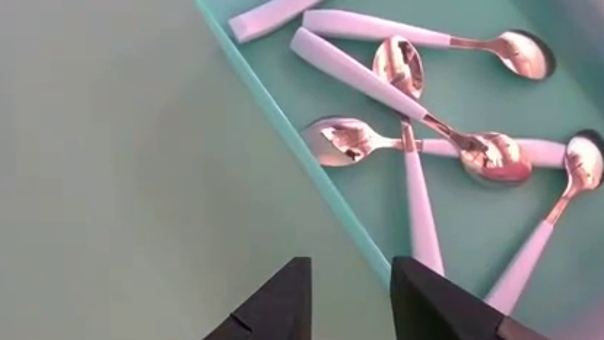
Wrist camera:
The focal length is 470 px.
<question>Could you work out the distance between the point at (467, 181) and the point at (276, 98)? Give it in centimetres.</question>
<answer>12.0</answer>
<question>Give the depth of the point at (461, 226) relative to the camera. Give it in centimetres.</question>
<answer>26.7</answer>
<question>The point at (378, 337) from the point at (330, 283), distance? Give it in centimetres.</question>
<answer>3.9</answer>
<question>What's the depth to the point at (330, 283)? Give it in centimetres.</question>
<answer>25.8</answer>
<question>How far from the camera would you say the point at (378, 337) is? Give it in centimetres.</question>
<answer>25.2</answer>
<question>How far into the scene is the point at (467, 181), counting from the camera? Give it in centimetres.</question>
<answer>27.3</answer>
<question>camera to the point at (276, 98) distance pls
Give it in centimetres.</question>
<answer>28.1</answer>
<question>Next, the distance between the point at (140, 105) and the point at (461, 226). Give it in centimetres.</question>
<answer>19.5</answer>
